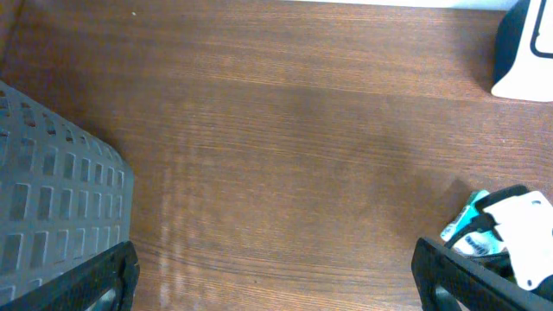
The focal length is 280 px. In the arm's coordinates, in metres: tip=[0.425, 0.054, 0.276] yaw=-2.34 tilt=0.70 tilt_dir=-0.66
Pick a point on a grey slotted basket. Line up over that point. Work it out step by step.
Grey slotted basket: at (66, 175)
Spot straight below the gripper: (294, 233)
Error right in the image: about -0.209 m
Error up in the image: about 0.051 m
Image right, in the arm's axes = (cos(yaw), sin(yaw)) = (cos(-2.34), sin(-2.34)) = (-0.696, -0.718)
Image up, in the arm's axes = (-sin(yaw), cos(yaw)) = (0.718, -0.696)
Move = error right * image right + error up * image up = -0.209 * (-0.696, -0.718) + 0.051 * (0.718, -0.696) = (0.182, 0.115) m
New position = tip + move = (0.425, 0.054) + (0.182, 0.115) = (0.607, 0.169) m
Length of the move = sqrt(0.182^2 + 0.115^2) = 0.215 m
Lined up before moving (within 0.02 m)? 0.215 >= 0.02, so no
